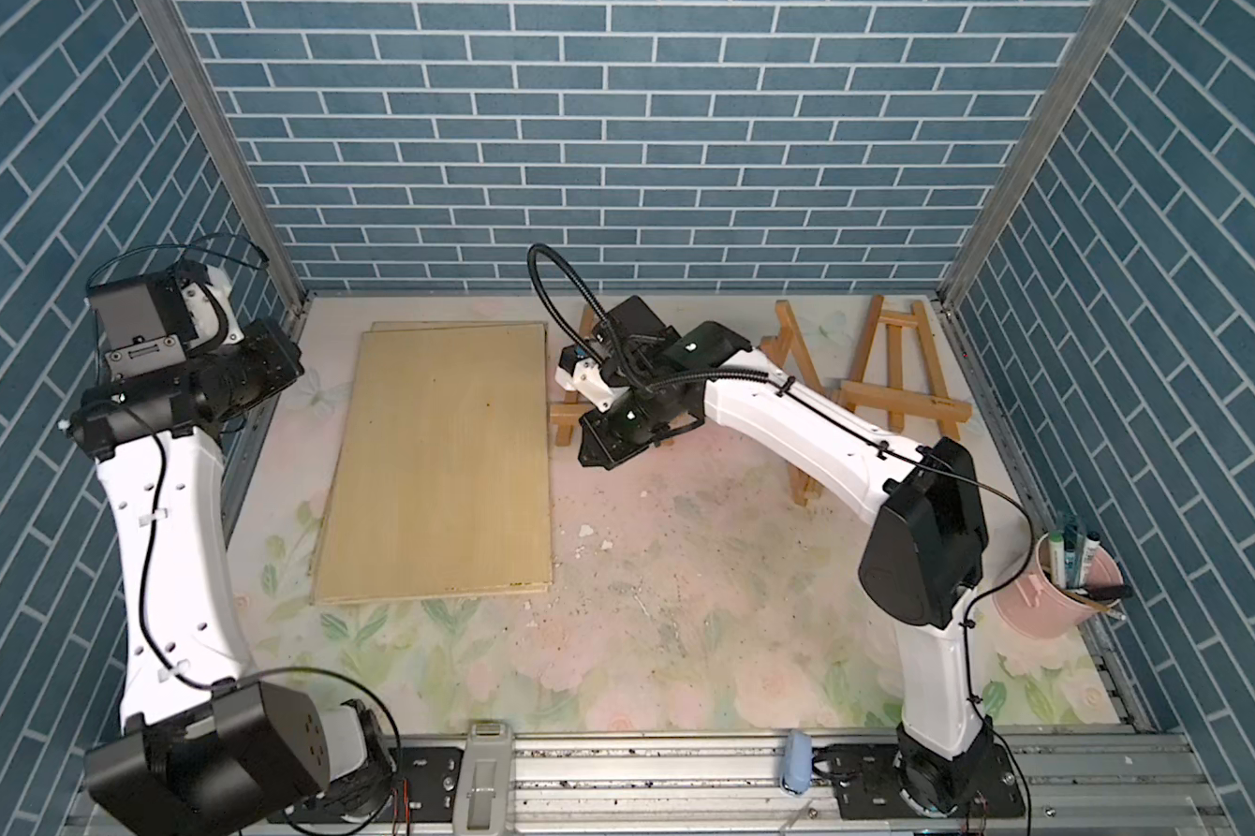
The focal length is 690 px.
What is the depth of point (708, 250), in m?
1.198
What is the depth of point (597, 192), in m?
1.101
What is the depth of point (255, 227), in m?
1.118
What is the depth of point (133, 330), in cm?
51.9
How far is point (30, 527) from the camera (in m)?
0.683
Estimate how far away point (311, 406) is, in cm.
107.9
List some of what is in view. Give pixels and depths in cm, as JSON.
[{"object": "grey rail clamp handle", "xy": [485, 762], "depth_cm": 73.9}]
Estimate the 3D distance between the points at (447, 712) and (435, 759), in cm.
5.0
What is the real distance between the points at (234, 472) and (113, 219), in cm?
42.7
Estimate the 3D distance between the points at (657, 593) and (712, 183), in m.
0.618
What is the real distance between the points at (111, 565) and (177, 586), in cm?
49.9
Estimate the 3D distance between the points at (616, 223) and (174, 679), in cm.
90.6
